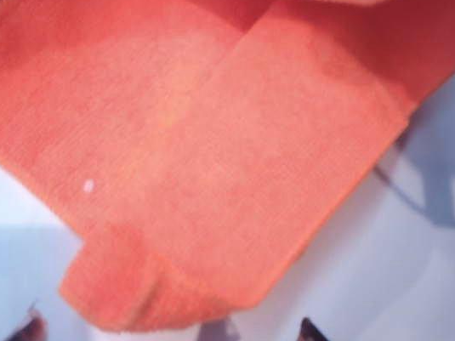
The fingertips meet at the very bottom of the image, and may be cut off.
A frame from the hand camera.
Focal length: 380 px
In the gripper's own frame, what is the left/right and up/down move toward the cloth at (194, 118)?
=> right 0.003 metres / up 0.024 metres
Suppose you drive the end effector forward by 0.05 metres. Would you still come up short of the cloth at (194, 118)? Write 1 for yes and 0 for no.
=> 1
